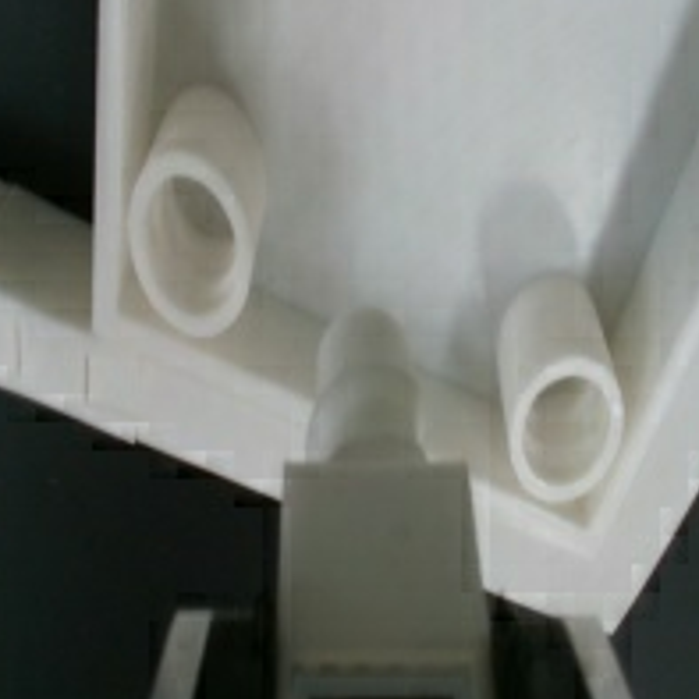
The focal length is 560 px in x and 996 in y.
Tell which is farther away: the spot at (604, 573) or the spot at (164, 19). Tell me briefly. The spot at (604, 573), it's more distant.
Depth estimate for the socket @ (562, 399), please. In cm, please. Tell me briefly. Roughly 18.7 cm.
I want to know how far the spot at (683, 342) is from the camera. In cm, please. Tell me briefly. Looks like 15.8 cm.
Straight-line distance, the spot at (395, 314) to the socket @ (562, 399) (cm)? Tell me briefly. It comes to 5.8 cm.
